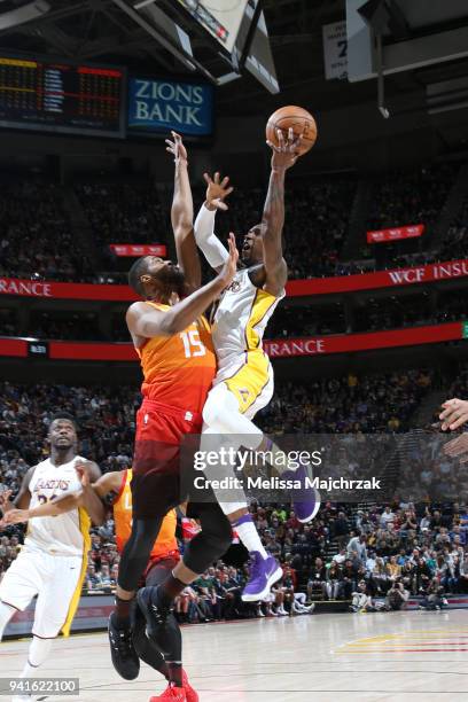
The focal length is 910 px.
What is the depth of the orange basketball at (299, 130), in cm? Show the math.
Opposite edges: (265, 130), (317, 130)
Actual size ≈ 28.9 cm
Size in the image = 317 - 265 = 52 px
Depth = focal length · actual size / size in the image = 910 · 28.9 / 52 = 505.8 cm
